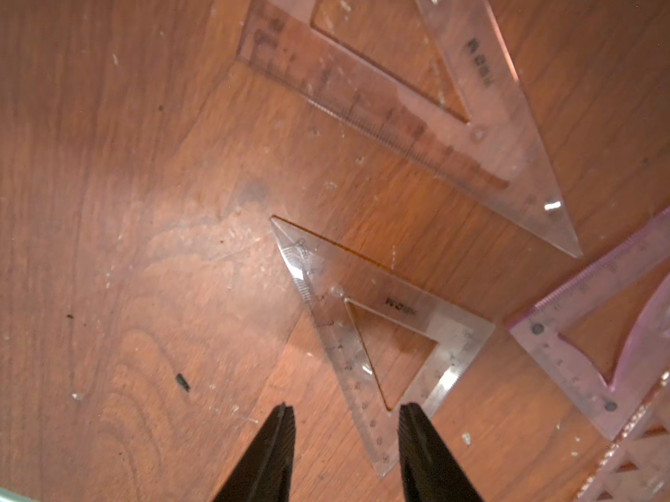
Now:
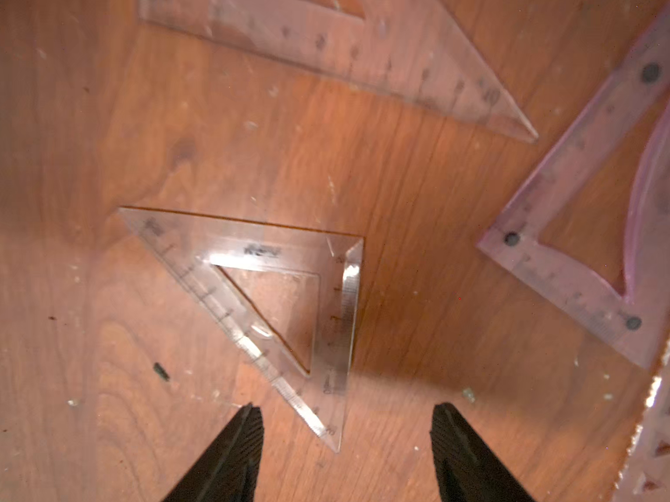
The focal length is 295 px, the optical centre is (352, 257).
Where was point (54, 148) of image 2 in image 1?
[108, 155]
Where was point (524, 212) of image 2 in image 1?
[553, 310]
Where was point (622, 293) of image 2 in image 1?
[609, 384]
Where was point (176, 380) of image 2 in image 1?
[196, 391]
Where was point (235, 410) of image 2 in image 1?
[252, 423]
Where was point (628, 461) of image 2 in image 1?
[575, 501]
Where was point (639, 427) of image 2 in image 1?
[590, 479]
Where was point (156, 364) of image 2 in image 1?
[179, 375]
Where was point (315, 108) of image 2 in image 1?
[397, 185]
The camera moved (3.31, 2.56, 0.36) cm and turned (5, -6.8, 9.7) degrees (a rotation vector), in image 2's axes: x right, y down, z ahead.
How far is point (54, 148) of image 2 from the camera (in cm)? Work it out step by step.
Same point in image 1: (108, 155)
Lens distortion: small, but non-square pixels can throw off triangulation
Depth by eye ~ 10.1 cm
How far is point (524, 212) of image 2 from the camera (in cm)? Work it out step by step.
Same point in image 1: (553, 310)
Lens distortion: small
With the camera's turn undone = (553, 310) rotated by (-5, 6.8, -9.7) degrees = (622, 301)
Shift in x = 622 - 524 = 98 px
Pixels from centre = 622 - 352 = 270 px
Depth = (focal length * move right - pixels from centre * move ahead) / shift = (295 * 3.31 - 270 * 0.36) / 98 = (976.45 - 97.2) / 98 = 879.25 / 98 = 9.0 cm
